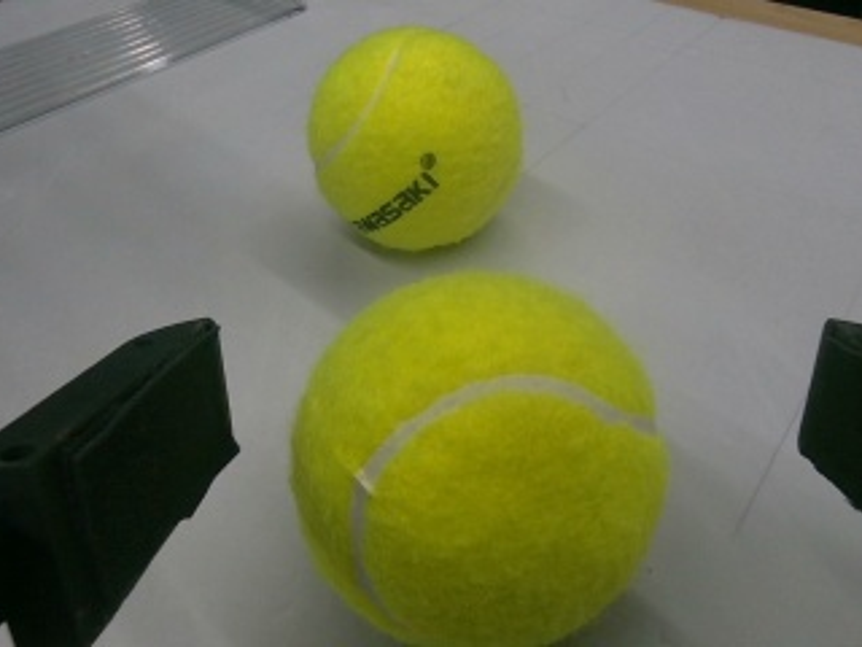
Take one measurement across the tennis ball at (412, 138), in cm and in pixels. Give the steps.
Physical size ≈ 6.1 cm
Edges: (311, 138), (521, 138)
Size in the image = 521 - 311 = 210 px
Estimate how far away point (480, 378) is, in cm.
8.1
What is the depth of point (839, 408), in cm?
8.3
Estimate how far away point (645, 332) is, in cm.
17.2
